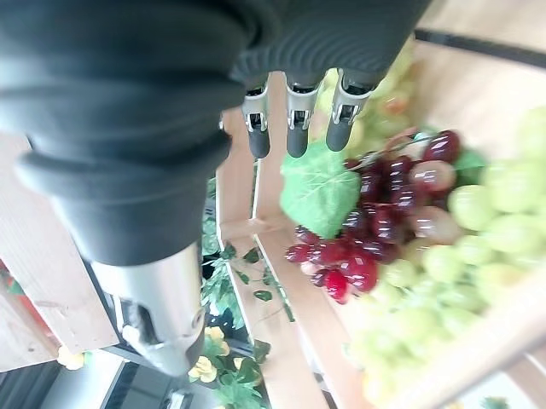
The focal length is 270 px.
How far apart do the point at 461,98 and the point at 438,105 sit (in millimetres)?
19

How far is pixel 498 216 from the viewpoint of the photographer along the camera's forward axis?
15.7cm

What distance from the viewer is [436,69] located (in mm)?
219

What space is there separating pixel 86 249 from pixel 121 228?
0.014m

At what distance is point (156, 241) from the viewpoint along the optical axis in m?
0.067

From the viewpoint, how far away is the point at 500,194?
0.498 ft

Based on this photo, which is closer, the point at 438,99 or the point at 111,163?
the point at 111,163

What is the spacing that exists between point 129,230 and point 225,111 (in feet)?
0.117

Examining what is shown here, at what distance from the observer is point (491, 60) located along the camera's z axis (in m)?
0.181

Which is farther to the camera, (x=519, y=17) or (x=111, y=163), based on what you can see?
(x=519, y=17)

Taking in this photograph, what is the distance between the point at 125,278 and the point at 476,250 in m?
0.191

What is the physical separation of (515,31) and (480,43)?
2.2cm

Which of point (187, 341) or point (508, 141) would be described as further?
point (508, 141)

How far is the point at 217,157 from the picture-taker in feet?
0.212

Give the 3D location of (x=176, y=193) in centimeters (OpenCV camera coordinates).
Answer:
(-1.9, -0.5, 6.2)

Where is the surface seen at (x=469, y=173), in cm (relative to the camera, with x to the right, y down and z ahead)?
(14.9, -3.2, 19.3)

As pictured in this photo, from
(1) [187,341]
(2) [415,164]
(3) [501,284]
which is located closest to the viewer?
(1) [187,341]

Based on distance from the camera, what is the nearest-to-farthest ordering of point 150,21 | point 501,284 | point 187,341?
point 150,21, point 187,341, point 501,284

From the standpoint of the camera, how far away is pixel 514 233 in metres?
0.144

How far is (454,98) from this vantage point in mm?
210

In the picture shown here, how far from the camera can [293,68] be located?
0.077 m

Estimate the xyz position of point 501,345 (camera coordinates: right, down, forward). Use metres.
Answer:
(0.105, 0.056, 0.117)
